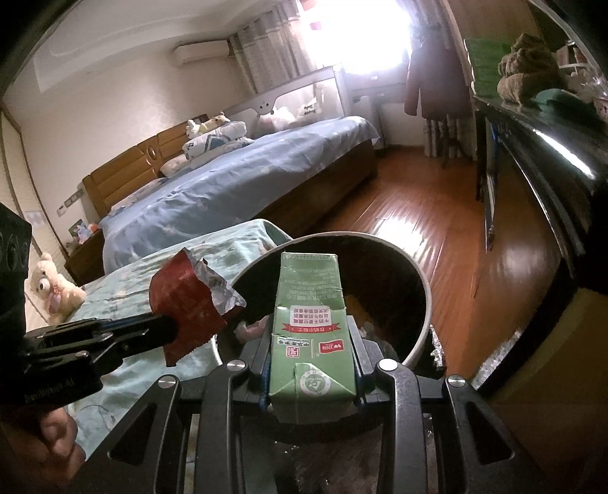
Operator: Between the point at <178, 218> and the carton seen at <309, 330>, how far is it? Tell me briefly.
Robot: Approximately 0.73 metres.
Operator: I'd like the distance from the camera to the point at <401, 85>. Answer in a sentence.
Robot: It's 1.72 metres away.
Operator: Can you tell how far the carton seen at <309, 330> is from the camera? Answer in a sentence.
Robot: The camera is 0.09 metres from the carton seen at <309, 330>.
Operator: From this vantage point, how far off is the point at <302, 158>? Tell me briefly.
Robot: Roughly 1.04 metres from the viewpoint.
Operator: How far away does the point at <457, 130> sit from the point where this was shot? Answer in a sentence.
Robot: The point at <457, 130> sits about 1.61 metres away.
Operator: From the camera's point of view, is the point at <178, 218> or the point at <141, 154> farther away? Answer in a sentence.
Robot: The more distant is the point at <141, 154>.
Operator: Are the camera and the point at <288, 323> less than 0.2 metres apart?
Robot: Yes.
